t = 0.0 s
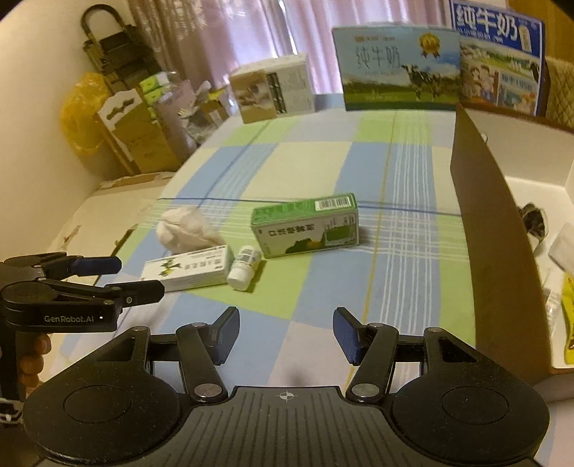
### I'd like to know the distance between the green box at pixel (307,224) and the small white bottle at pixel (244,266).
8.0 centimetres.

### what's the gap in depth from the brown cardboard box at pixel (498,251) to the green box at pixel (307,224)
11.4 centimetres.

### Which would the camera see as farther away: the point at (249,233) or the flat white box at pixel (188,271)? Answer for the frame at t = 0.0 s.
The point at (249,233).

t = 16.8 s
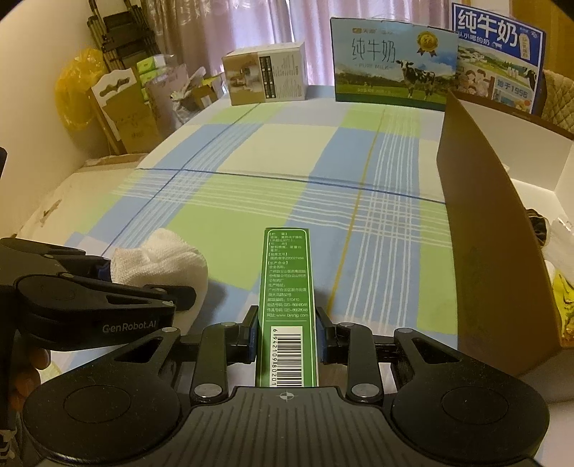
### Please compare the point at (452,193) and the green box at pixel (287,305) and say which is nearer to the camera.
The green box at pixel (287,305).

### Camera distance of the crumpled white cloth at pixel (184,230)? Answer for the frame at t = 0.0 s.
30.1 centimetres.

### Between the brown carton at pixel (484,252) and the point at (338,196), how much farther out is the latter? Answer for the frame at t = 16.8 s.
15.7 centimetres.

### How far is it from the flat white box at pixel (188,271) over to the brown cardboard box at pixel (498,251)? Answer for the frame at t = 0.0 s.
31.6 centimetres.

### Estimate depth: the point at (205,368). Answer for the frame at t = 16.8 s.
6.6 centimetres.

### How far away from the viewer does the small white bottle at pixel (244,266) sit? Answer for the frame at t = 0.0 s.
28.8 centimetres.

